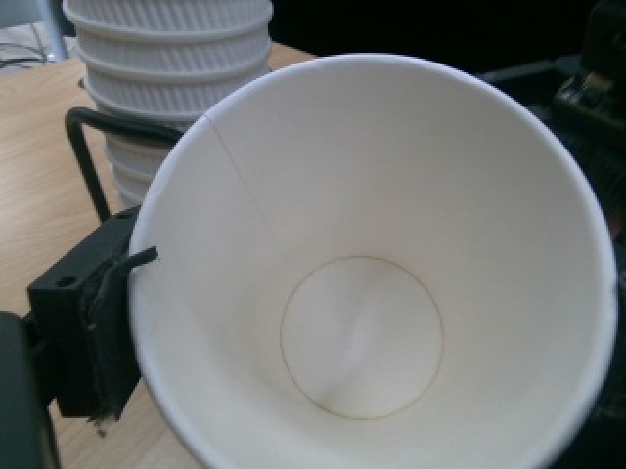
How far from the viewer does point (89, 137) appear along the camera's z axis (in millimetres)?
389

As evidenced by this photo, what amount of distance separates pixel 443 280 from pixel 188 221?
0.221 ft

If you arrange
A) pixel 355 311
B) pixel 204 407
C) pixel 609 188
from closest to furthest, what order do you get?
pixel 204 407
pixel 355 311
pixel 609 188

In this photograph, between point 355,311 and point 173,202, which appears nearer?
point 173,202

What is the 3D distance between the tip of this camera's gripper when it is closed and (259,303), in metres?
0.03

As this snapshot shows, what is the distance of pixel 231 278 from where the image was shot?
9.8 centimetres

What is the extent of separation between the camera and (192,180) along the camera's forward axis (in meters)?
0.09

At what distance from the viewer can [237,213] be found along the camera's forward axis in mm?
97

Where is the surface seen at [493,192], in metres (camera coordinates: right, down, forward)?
(0.038, -0.009, 0.090)

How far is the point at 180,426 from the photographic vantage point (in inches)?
2.48

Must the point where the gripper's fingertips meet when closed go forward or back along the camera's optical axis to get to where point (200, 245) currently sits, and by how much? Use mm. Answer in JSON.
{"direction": "back", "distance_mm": 18}

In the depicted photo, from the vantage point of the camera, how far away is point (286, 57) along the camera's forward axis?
565 millimetres

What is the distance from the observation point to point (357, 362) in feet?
0.39

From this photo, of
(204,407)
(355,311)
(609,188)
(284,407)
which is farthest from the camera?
(609,188)

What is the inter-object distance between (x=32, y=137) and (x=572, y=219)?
0.44 m

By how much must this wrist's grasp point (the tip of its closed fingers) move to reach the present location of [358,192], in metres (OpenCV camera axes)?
(0.007, -0.006, 0.004)

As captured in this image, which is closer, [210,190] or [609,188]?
[210,190]

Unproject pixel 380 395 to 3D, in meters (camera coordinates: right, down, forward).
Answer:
(0.018, 0.043, 0.112)

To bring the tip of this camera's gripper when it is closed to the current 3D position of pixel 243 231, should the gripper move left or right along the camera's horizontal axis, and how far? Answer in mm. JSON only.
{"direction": "left", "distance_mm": 21}

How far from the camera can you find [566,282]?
0.08 metres

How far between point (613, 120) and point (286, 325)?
0.13 metres

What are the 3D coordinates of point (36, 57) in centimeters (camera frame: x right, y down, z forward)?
(-128.3, -82.1, 195.2)

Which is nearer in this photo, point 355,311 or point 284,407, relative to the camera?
point 284,407

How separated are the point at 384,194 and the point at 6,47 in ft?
8.39

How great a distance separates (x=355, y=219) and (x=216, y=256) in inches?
1.70

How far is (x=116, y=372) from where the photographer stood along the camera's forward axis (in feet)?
0.24

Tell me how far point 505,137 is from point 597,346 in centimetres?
4.1
